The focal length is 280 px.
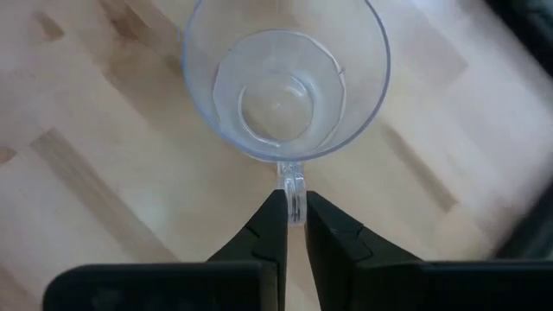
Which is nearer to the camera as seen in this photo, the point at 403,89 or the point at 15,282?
the point at 15,282

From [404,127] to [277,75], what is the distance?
0.349 feet

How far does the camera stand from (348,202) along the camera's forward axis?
20.4 cm

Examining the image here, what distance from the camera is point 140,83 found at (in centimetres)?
18.9

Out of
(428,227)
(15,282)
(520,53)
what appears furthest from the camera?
(520,53)

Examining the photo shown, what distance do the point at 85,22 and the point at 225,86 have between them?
0.106 metres

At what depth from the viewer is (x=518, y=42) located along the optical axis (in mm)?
234

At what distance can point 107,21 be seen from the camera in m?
0.188

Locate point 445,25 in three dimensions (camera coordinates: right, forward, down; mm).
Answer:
(138, 226, -103)

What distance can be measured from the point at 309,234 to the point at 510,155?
0.721ft

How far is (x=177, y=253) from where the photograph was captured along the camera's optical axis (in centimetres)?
18.4

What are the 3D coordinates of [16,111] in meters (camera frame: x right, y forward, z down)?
(-0.162, 0.175, -0.026)

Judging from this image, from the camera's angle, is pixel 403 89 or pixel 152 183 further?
pixel 403 89

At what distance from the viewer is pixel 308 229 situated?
0.099 m

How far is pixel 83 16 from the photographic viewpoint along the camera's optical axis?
0.186 metres

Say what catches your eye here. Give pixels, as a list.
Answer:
- clear glass [285, 78]

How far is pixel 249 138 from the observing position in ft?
0.573
